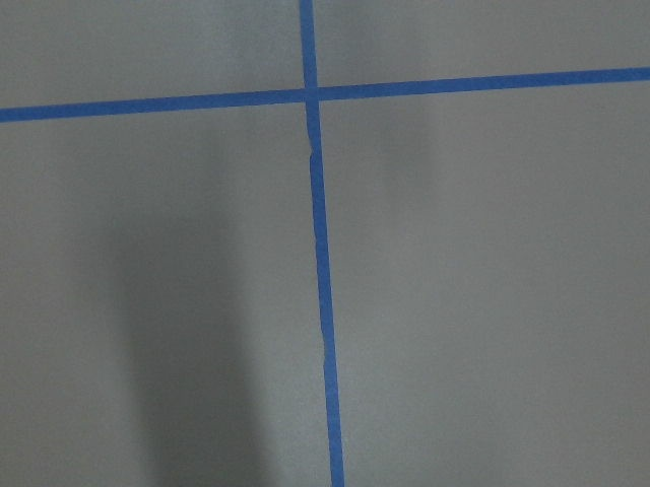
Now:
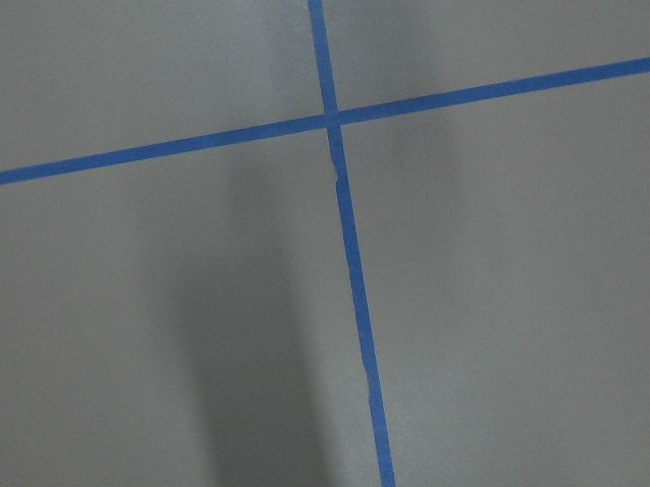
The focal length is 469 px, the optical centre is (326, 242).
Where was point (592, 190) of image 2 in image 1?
[543, 185]
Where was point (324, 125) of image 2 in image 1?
[303, 99]
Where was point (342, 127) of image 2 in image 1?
[320, 103]
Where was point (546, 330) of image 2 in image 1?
[491, 310]
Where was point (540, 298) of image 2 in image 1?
[488, 281]
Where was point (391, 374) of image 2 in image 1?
[346, 342]
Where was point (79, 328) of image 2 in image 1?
[39, 278]
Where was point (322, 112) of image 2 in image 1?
[302, 86]
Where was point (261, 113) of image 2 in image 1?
[242, 80]
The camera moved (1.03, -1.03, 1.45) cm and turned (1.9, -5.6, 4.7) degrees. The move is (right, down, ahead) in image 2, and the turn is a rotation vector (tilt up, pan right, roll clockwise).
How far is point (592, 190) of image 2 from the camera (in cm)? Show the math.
Same point in image 1: (543, 185)
Lens distortion: small
Corrected for the turn = (543, 185) rotated by (-1.9, 5.6, -4.7) degrees = (595, 178)
Shift in y = 178 − 190 = -12 px
Pixels from centre = 178 − 242 = -64 px
Depth = (focal length × move down − pixels from centre × move ahead) ÷ shift = (469 × (-1.03) − (-64) × 1.45) ÷ (-12) = (-483.07 − (-92.8)) ÷ (-12) = -390.27 ÷ (-12) = 32.5 cm
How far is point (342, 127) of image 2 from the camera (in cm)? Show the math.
Same point in image 1: (320, 103)
Lens distortion: small
Corrected for the turn = (320, 103) rotated by (-1.9, 5.6, -4.7) degrees = (355, 119)
Shift in x = 355 − 342 = 13 px
Pixels from centre = 355 − 326 = 29 px
Depth = (focal length × move right − pixels from centre × move ahead) ÷ shift = (469 × 1.03 − 29 × 1.45) ÷ 13 = (483.07 − 42.05) ÷ 13 = 441.02 ÷ 13 = 33.9 cm
